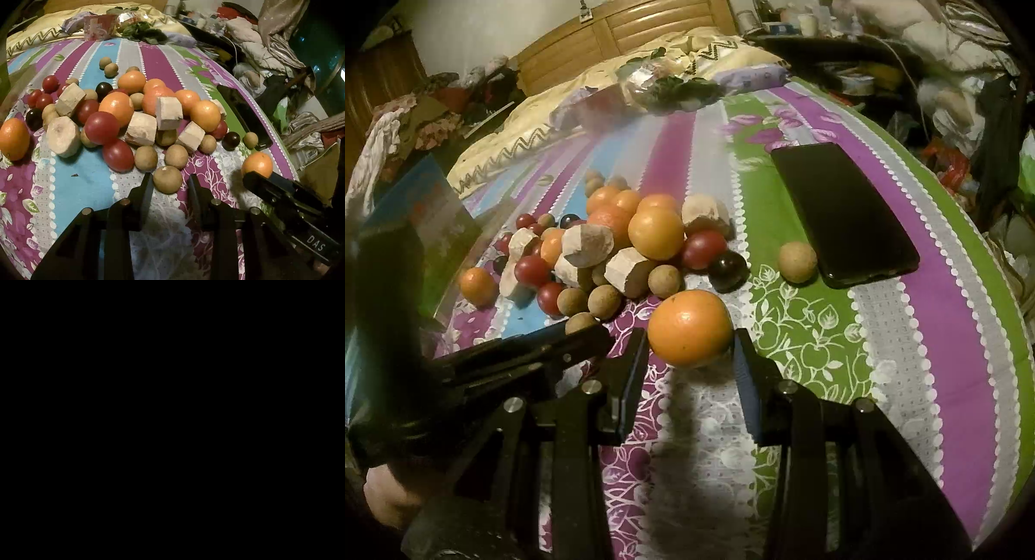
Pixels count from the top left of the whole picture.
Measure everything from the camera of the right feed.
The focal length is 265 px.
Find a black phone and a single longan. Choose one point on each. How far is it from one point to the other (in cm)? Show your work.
Black phone: pixel (845, 214), depth ~ 16.2 cm
Single longan: pixel (797, 261), depth ~ 14.2 cm
Offset across the image ~ 6.2 cm
Depth offset = 16.2 - 14.2 = 2.0 cm
Distance = sqrt(offset across the image**2 + depth offset**2) = sqrt(6.2**2 + 2.0**2) = 6.5 cm
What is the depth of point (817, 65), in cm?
73.1
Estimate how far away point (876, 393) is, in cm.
9.5
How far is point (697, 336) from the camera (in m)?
0.104
